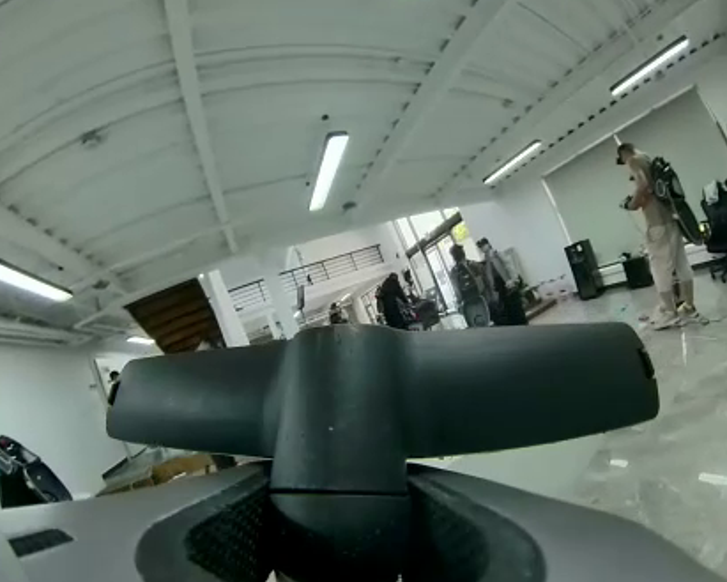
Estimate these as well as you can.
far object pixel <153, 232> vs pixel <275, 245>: Pixel <275, 245>
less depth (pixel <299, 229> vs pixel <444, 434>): Pixel <444, 434>
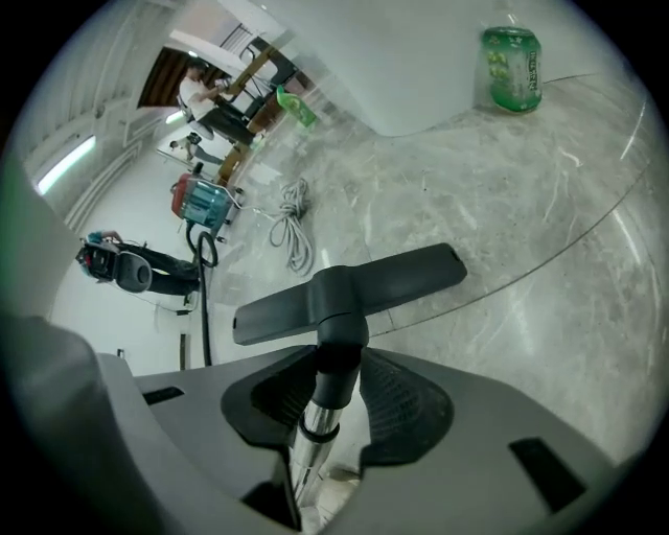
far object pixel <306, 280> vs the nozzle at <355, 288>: Pixel <306, 280>
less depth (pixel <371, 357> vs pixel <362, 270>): Pixel <371, 357>
